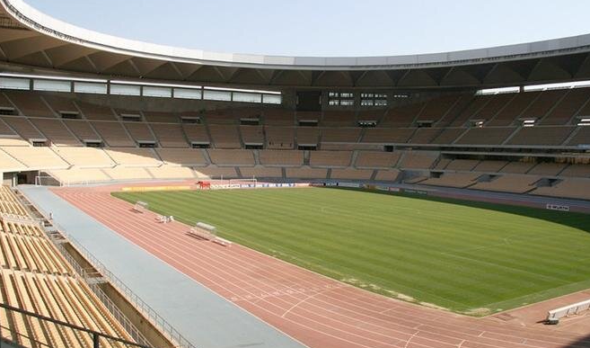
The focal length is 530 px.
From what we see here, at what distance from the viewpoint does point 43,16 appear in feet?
112

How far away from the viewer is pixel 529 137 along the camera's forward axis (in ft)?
162

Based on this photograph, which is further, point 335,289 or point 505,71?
point 505,71

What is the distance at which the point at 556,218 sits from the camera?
110 ft

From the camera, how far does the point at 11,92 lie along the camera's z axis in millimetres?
55065

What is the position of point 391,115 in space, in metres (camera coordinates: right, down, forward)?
(12.04, -7.30, 65.90)

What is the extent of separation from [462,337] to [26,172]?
43.8 m

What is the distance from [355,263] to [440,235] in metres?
7.77

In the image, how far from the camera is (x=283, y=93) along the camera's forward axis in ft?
228

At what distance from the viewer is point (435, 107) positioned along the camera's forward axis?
63.1 m

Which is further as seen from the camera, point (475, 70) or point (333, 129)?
point (333, 129)

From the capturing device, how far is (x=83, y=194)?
41238 millimetres

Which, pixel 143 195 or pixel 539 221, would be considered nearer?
pixel 539 221

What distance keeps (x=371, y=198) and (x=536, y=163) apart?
1740cm

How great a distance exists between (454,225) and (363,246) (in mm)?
8660

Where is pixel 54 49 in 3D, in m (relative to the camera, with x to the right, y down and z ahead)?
(-20.58, -10.67, 45.25)

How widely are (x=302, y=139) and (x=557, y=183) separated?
102 feet

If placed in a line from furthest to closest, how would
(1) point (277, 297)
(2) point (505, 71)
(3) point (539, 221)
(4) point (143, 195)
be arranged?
(2) point (505, 71) → (4) point (143, 195) → (3) point (539, 221) → (1) point (277, 297)

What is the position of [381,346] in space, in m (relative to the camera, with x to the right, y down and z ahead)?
(2.07, 4.13, 12.52)

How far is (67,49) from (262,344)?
3985 centimetres

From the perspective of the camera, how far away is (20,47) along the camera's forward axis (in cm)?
4262

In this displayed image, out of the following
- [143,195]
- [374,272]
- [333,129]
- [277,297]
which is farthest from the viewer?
[333,129]

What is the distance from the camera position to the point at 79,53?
45.9 m
